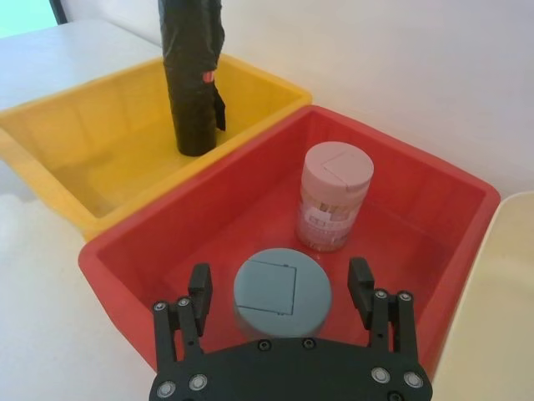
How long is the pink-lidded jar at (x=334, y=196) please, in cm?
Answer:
8.8 cm.
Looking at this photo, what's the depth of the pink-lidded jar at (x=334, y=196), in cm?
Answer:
22.7 cm.
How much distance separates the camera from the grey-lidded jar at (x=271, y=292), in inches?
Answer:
6.3 in.
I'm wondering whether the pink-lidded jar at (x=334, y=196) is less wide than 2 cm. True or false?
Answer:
False.
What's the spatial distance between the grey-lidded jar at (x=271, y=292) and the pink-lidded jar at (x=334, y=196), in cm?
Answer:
9.3 cm.
